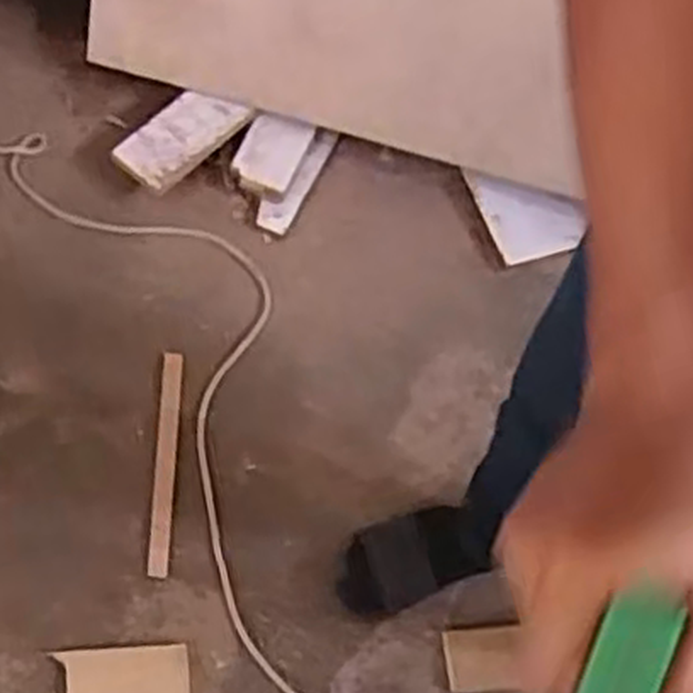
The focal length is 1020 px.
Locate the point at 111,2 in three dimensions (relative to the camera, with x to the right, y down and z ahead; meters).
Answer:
(-0.340, -0.491, 1.500)

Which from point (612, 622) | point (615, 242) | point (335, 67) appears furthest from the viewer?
point (335, 67)

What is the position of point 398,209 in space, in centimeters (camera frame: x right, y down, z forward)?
(7.3, -20.7, 165.4)

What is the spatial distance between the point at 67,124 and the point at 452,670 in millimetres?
1023

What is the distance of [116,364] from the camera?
1.463 m

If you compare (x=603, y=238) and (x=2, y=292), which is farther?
(x=2, y=292)

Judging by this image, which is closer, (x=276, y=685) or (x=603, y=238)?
(x=603, y=238)

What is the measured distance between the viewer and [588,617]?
0.345 m

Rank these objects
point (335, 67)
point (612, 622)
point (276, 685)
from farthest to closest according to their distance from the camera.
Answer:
point (335, 67) → point (276, 685) → point (612, 622)

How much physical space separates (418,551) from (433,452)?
149mm

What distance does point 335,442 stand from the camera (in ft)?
4.841

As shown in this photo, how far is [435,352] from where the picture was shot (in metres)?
1.556

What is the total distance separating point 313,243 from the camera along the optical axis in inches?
63.54

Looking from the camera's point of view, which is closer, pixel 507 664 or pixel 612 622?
pixel 612 622

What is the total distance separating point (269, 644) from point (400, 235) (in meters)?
0.668

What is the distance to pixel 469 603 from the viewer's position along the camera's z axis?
4.560 ft

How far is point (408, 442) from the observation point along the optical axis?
1.486m

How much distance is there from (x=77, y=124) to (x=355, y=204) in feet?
1.521

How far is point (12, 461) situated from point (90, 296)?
284mm

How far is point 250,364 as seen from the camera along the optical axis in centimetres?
150.2

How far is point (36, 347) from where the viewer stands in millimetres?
1454

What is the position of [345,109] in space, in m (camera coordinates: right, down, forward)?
(-0.008, -0.358, 1.643)

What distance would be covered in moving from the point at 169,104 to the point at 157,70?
2.46 inches
